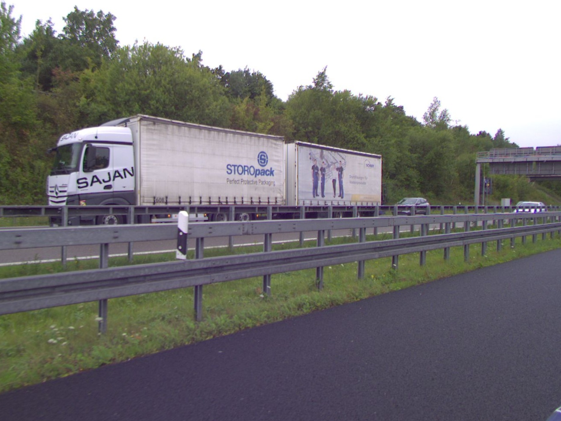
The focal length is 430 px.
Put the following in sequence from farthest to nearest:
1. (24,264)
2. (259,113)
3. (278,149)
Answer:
(259,113) → (278,149) → (24,264)

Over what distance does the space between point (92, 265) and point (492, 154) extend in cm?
6725

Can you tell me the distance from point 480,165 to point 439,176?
7654 millimetres

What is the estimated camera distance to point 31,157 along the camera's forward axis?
2415 centimetres

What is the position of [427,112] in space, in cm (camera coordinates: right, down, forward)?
(2574, -1669, 7935)

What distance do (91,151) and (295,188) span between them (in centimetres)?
980

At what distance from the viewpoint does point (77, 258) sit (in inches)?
290

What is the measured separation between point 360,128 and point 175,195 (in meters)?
37.4

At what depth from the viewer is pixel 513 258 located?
12018 mm

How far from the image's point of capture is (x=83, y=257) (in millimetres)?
7782

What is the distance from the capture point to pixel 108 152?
1377 cm

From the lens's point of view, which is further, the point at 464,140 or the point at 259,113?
the point at 464,140

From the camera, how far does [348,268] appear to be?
1101 cm

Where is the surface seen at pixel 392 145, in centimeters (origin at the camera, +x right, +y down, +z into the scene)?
(1261, -721, 5077)

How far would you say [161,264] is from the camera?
325 inches

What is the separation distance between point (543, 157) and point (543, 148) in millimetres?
1159

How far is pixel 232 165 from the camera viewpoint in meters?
17.7

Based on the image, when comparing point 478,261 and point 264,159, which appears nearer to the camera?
point 478,261

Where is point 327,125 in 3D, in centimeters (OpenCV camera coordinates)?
(520, -920, 4906)

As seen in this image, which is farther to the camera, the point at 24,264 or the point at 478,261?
the point at 478,261

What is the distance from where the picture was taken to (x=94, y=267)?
24.6ft

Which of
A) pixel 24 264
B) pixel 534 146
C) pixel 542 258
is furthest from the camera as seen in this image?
pixel 534 146

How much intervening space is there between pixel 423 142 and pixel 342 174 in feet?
141
